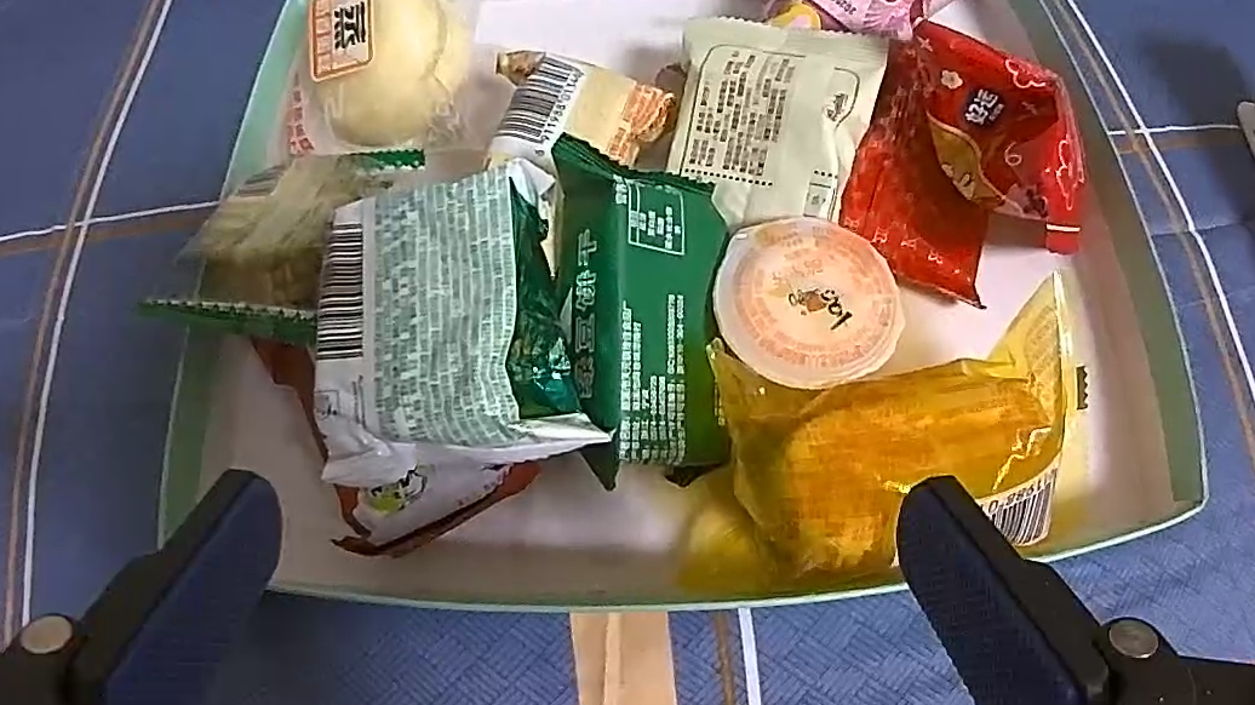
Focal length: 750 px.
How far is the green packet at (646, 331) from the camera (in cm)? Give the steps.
Real size: about 6.8 cm
Opposite edges: (639, 170), (653, 464)
Size in pixels = sqrt((653 - 639)^2 + (464 - 170)^2) = 294 px
Depth = focal length * real size / size in pixels = 750 * 6.8 / 294 = 17.3 cm
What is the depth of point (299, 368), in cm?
19.5
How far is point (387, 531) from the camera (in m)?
0.172
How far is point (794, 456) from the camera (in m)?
0.154
